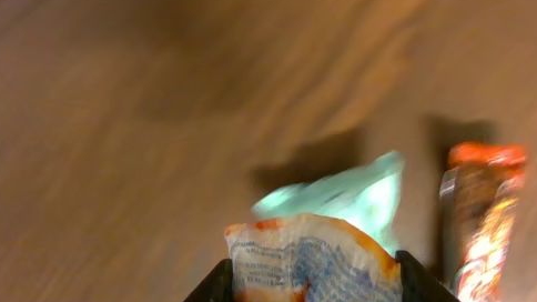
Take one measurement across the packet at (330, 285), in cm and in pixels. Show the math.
True size ≈ 3.8 cm
Endpoints: (233, 285), (401, 285)
Apparent size = 401 − 233 = 168 px
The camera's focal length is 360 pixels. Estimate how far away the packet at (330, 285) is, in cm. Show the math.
Distance = focal length × true size ÷ apparent size = 360 × 3.8 ÷ 168 = 8.1 cm
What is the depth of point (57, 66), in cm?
21.8
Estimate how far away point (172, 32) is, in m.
0.226
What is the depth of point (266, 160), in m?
0.237
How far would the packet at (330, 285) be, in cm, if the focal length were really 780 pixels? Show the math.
Distance = focal length × true size ÷ apparent size = 780 × 3.8 ÷ 168 = 17.6 cm
